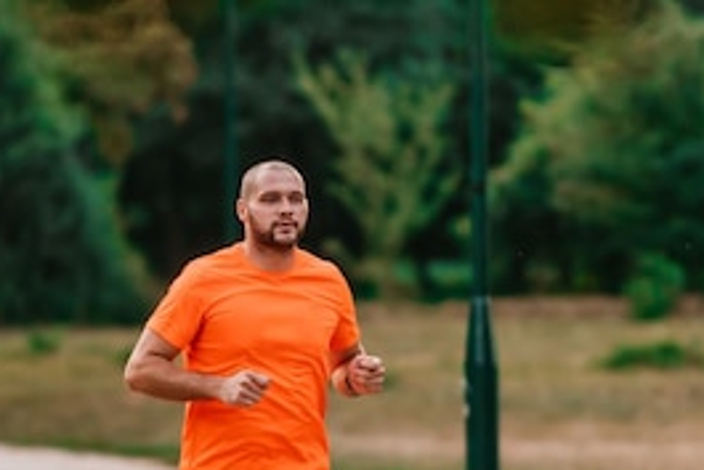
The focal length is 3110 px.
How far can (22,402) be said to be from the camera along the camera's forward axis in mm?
40851

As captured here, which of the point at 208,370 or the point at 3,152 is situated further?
the point at 3,152

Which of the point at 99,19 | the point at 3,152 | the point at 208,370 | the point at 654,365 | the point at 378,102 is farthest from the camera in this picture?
the point at 378,102

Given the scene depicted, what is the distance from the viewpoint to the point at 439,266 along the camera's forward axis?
7833 cm

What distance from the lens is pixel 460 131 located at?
74.0 m

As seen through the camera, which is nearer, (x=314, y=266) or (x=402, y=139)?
(x=314, y=266)

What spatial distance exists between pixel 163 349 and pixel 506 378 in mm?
36331

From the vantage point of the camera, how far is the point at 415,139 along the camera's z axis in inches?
2828

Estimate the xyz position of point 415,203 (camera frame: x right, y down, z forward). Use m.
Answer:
(1.47, -0.73, 71.73)

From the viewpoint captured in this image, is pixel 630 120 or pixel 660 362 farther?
pixel 630 120

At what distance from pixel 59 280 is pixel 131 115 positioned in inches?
427

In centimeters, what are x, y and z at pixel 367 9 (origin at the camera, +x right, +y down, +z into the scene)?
(35, -503, 6946)

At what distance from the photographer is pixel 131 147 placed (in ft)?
226

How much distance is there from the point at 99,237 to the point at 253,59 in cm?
1376

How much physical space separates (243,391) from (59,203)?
5151 centimetres

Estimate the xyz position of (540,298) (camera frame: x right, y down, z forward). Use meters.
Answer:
(4.28, 1.45, 70.63)

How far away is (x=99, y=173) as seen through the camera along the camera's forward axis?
2768 inches

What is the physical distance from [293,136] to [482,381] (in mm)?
56349

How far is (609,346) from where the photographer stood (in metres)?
54.0

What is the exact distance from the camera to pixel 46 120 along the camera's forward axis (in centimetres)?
5925

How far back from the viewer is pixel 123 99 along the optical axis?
6745 centimetres

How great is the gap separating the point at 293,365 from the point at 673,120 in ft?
188

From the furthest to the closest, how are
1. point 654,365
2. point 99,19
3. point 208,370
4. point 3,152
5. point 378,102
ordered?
point 378,102
point 3,152
point 654,365
point 208,370
point 99,19
